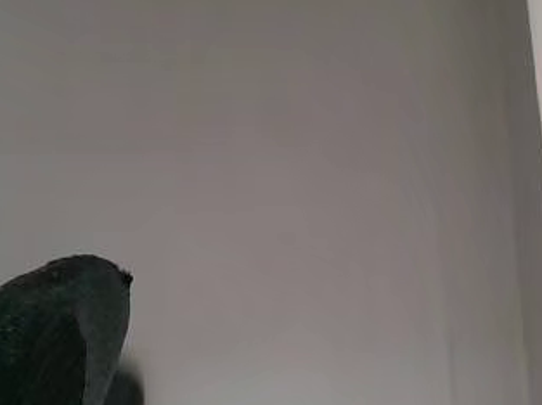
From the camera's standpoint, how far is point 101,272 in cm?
9.0

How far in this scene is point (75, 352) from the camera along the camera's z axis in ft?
0.26

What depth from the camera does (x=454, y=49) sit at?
2.672 feet

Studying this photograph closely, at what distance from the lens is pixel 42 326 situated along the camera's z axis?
75 millimetres

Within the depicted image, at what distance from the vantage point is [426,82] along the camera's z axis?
825mm

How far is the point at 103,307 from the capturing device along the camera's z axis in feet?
0.29

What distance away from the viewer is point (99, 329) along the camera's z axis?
0.285 ft

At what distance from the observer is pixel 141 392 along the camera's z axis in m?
0.69
